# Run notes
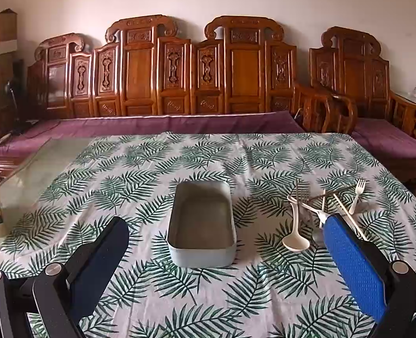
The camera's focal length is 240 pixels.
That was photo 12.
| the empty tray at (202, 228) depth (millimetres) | 504 |
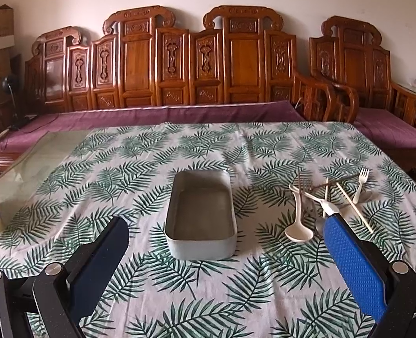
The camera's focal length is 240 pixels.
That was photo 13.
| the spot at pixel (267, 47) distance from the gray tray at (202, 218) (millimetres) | 1294 |
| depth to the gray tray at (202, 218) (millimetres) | 489 |
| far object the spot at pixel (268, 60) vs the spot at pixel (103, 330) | spot at pixel (268, 60) |
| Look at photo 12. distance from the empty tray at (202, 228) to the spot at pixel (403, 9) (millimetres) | 2222 |
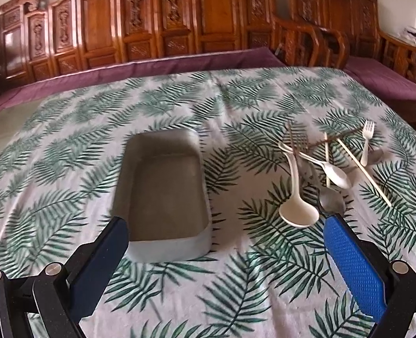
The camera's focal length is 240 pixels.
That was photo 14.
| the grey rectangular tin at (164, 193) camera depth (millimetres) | 367 |
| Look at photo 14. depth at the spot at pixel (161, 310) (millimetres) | 236 |
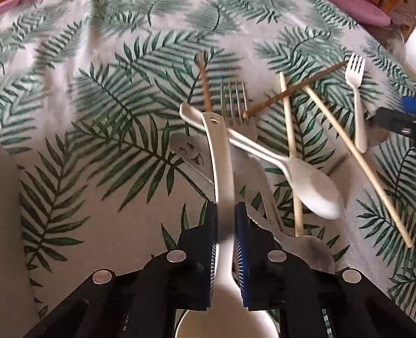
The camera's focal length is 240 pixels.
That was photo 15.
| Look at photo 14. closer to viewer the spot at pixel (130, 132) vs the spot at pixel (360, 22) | spot at pixel (130, 132) |
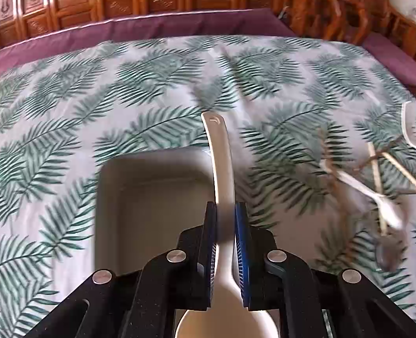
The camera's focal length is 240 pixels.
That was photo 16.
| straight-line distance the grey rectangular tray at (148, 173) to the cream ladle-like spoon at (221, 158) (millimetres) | 150 |
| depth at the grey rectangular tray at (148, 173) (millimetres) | 261 |
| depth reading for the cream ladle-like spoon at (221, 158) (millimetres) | 131 |
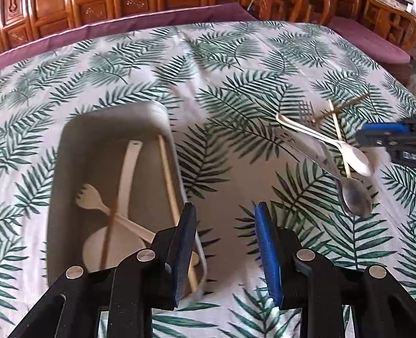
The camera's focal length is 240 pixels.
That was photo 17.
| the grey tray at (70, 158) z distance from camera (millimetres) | 234 |
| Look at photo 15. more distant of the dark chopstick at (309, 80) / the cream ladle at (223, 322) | dark chopstick |
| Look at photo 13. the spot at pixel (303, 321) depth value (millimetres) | 283 |
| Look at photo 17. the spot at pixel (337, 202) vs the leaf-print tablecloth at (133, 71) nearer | spot at pixel (337, 202) |
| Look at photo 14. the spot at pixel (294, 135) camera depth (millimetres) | 461 |
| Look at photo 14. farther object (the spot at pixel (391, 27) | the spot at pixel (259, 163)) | spot at pixel (391, 27) |
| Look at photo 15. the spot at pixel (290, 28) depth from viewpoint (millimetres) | 293 |
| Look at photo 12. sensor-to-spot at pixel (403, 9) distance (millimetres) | 1139 |
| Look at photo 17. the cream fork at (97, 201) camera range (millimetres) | 214 |
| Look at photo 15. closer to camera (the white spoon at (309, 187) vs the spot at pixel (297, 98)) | white spoon at (309, 187) |
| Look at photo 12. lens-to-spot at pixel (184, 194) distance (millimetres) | 570 |
